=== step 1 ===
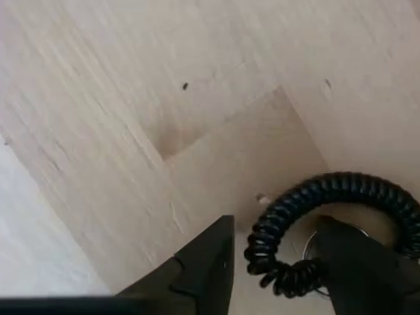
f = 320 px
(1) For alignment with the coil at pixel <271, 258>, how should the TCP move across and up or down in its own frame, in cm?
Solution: 0.3 cm left, 0.6 cm down
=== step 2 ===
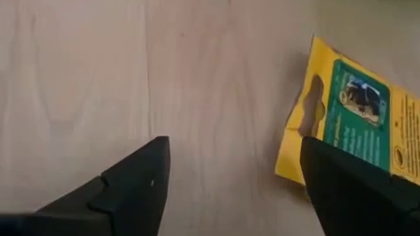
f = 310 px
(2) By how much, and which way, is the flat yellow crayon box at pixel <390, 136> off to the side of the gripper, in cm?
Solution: 7.3 cm right
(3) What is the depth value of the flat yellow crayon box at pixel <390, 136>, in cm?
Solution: 14.2 cm
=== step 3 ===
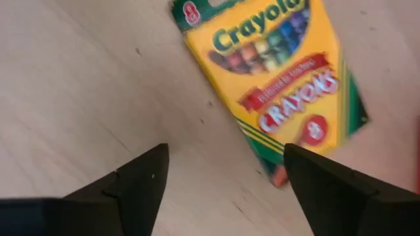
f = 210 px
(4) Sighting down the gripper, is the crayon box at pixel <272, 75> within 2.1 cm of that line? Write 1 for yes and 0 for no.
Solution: 0
